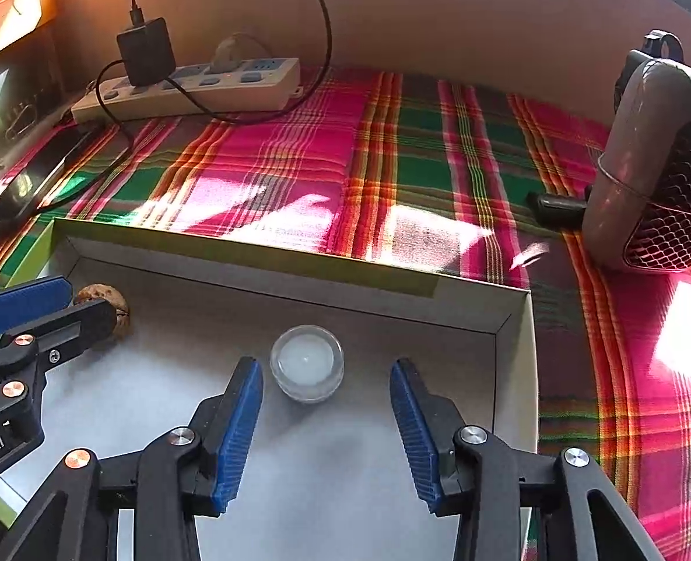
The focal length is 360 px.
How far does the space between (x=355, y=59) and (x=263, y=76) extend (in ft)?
0.41

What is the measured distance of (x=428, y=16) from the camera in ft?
0.93

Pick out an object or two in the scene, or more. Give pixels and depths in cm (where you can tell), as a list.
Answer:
- walnut (119, 312)
- grey mesh-fronted appliance (670, 166)
- white filling (307, 363): 12.6 cm

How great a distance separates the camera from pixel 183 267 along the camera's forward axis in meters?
0.16

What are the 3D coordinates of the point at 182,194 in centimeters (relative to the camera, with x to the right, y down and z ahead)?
(-10.4, -5.5, 21.0)

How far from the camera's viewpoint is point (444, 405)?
90mm

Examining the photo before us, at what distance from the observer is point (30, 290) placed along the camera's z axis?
4.44 inches

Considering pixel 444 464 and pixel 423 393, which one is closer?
pixel 444 464

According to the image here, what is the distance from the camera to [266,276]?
15.0cm

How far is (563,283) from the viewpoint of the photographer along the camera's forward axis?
6.89 inches

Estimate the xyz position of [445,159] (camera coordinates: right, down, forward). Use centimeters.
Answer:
(7.1, -8.5, 23.8)

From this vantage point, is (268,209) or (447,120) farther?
(447,120)

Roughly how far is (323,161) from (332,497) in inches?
7.74

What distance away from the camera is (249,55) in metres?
0.31

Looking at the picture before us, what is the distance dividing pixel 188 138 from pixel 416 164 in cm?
17.9

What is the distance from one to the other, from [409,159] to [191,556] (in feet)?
0.80

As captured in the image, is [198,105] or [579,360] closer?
[579,360]

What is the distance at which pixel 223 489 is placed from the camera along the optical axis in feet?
0.21
